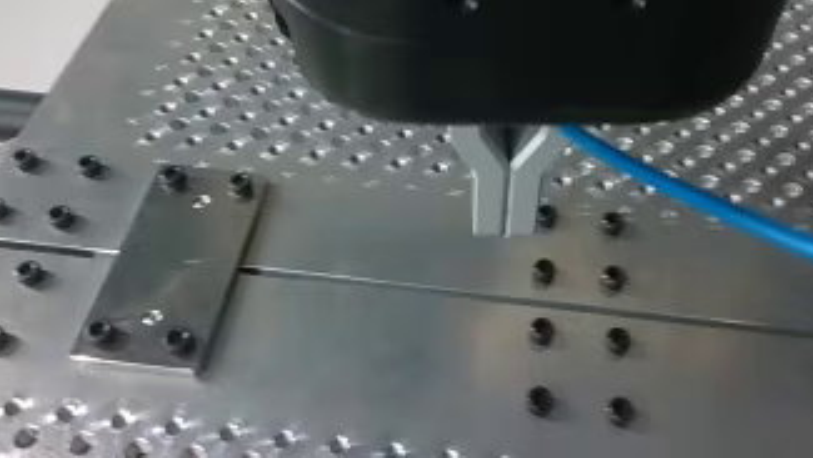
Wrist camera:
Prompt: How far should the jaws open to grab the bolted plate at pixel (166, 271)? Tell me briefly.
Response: Width-wise, the bolted plate at pixel (166, 271) comes in at 5.2 cm.

